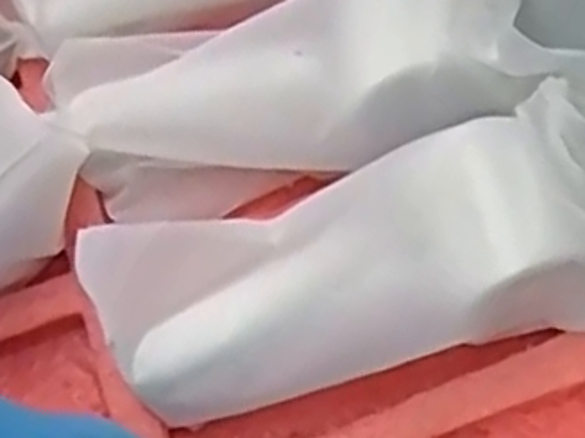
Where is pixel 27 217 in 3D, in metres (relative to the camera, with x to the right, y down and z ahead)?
(-0.087, -0.001, 0.352)

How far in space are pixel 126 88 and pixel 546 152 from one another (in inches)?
5.84

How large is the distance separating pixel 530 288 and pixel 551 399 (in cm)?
5.5

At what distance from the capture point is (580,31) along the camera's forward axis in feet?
1.220

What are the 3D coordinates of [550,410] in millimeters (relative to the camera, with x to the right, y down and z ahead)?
(89, 66, 362)

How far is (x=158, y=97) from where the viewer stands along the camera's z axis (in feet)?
1.196

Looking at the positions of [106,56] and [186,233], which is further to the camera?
[106,56]

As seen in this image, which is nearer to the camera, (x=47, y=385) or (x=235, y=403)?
(x=235, y=403)

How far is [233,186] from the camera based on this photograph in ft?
1.284

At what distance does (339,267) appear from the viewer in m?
0.334

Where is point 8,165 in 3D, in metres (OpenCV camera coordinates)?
(-0.092, -0.018, 0.345)

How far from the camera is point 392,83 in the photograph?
0.341m

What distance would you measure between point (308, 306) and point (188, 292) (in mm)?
41

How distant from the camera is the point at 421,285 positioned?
326mm

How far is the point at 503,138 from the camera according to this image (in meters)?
0.333

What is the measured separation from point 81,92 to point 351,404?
0.147 metres

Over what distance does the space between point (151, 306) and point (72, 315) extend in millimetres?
44

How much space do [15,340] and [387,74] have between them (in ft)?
0.523

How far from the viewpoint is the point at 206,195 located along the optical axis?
389 mm

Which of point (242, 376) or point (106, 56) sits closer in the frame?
point (242, 376)

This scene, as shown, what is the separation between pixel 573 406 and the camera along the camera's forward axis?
1.188 ft
